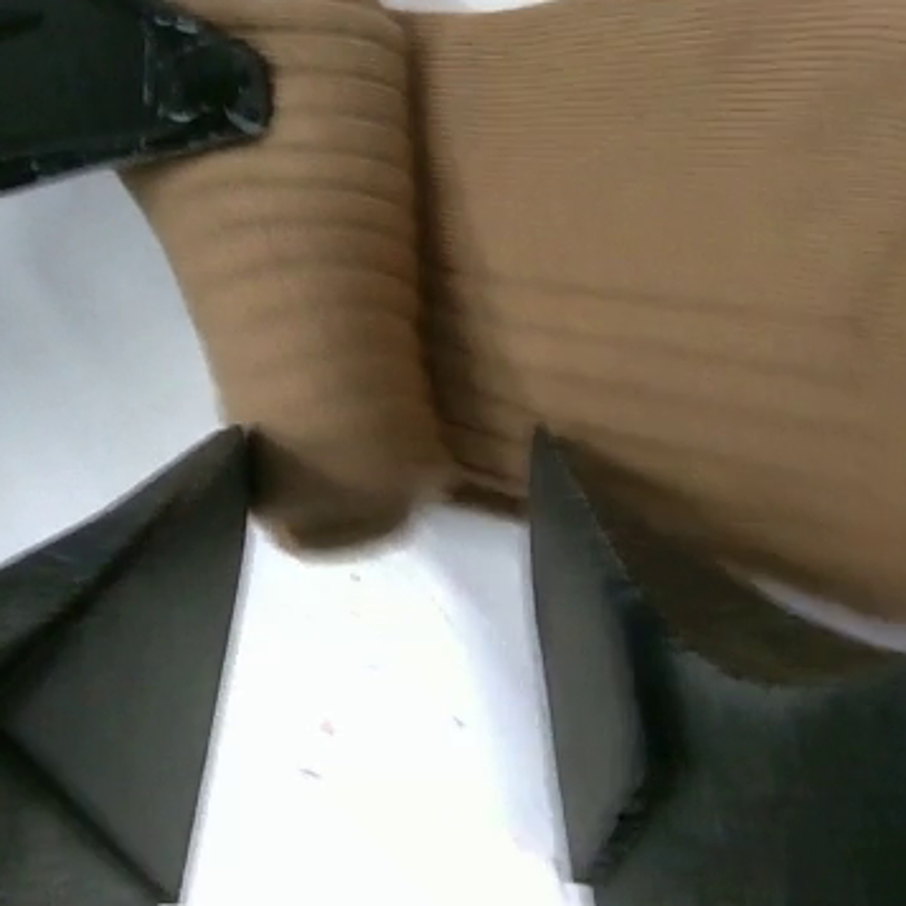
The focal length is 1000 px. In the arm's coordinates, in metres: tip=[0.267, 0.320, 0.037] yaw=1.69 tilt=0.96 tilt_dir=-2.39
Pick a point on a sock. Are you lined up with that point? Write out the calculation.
Sock: at (820, 239)
Where the gripper would land if it went straight down: (394, 456)
Error right in the picture ≈ 0.056 m
Error up in the picture ≈ 0.034 m
Picture right, in the arm's axes = (cos(yaw), sin(yaw)) = (cos(1.69), sin(1.69)) = (-0.119, 0.993)
Picture up, in the arm's axes = (-sin(yaw), cos(yaw)) = (-0.993, -0.119)
Move = error right × picture right + error up × picture up = 0.056 × (-0.119, 0.993) + 0.034 × (-0.993, -0.119) = (-0.040, 0.052) m
Target = tip + move = (0.267, 0.320) + (-0.040, 0.052) = (0.227, 0.372) m
Distance to move = √((-0.040)² + 0.052²) = 0.066 m
Lined up (within 0.02 m)? 0.066 ≥ 0.02, so no
